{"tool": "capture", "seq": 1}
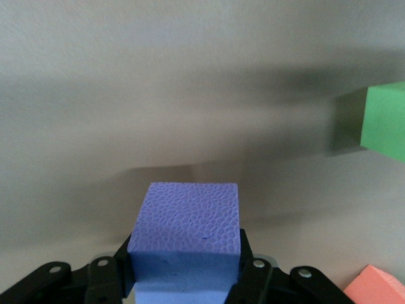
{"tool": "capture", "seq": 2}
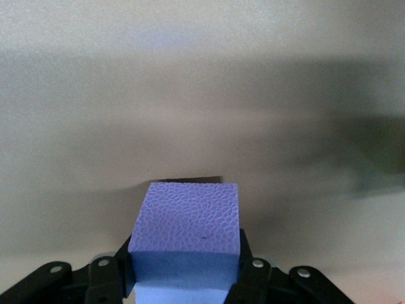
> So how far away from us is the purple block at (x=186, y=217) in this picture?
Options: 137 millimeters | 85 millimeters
137 millimeters
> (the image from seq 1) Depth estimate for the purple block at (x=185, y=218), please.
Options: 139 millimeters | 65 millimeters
139 millimeters
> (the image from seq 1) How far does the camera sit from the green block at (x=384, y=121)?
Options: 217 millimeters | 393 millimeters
217 millimeters
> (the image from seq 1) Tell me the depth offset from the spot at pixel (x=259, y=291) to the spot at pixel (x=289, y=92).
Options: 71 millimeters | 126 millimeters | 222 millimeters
126 millimeters
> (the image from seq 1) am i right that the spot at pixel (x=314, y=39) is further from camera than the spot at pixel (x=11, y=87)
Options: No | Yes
Yes
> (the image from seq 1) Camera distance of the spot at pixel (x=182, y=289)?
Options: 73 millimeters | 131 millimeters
131 millimeters
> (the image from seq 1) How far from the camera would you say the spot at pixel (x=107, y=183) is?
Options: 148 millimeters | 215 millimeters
215 millimeters
